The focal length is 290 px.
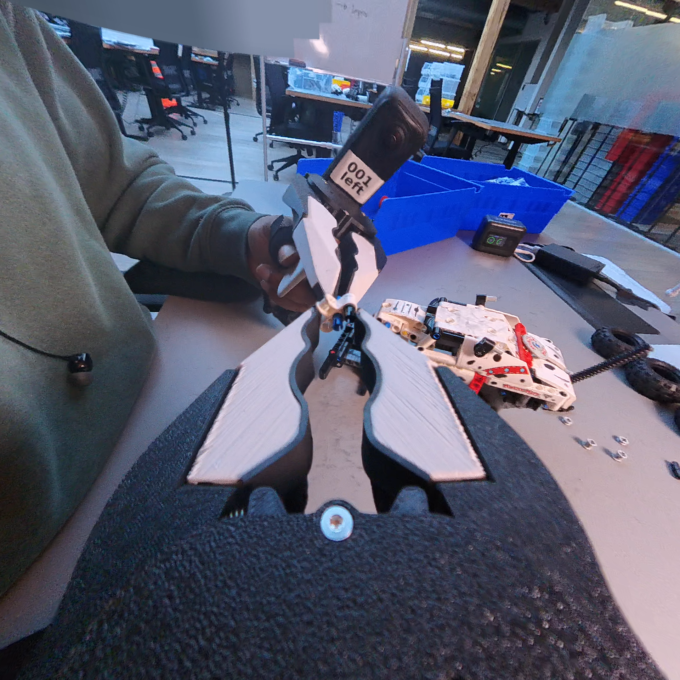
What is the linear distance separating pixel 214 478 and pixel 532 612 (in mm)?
61

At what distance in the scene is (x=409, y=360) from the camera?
0.325 ft

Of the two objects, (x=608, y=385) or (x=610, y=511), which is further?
(x=608, y=385)

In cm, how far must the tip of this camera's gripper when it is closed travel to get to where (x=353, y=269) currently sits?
4.0

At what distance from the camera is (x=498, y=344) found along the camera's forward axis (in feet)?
0.711

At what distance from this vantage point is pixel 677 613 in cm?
17.7

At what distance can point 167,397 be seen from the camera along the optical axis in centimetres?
24.1

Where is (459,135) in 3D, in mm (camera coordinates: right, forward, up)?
(1533, 3670, 2631)

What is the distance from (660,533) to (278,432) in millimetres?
313

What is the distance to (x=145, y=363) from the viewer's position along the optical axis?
249mm

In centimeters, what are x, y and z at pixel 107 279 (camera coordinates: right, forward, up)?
(-19.1, 23.4, 5.0)

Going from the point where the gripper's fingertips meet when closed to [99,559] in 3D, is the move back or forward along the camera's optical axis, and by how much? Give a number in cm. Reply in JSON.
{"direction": "back", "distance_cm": 10.2}

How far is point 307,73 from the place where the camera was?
7.768ft

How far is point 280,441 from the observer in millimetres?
71

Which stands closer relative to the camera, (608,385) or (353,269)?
(353,269)

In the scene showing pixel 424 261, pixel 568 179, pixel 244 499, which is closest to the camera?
pixel 244 499

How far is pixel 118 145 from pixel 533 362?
45.1cm

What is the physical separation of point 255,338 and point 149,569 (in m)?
0.271

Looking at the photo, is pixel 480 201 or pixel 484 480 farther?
pixel 480 201

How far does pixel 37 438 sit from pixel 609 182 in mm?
5870

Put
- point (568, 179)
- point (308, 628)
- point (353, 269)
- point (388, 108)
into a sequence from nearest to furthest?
point (308, 628)
point (353, 269)
point (388, 108)
point (568, 179)

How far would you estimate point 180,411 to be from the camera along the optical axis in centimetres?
23.4

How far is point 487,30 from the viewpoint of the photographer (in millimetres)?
4020

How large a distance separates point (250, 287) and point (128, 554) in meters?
0.334

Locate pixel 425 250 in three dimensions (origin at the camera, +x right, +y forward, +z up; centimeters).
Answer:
(16.2, 53.8, 16.8)

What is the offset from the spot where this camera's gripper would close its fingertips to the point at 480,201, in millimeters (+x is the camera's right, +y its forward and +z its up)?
(295, 447, 276)

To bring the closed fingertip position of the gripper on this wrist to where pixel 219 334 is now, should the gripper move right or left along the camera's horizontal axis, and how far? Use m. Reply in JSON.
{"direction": "left", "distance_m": 0.129}
